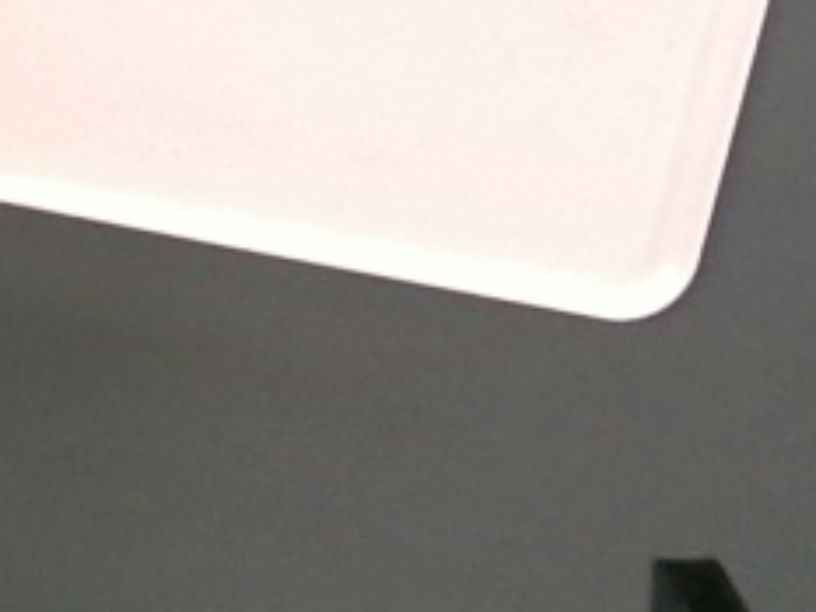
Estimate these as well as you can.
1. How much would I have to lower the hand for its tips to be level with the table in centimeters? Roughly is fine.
44
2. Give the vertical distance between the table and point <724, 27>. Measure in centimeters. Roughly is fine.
0
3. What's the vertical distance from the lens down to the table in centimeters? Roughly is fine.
58
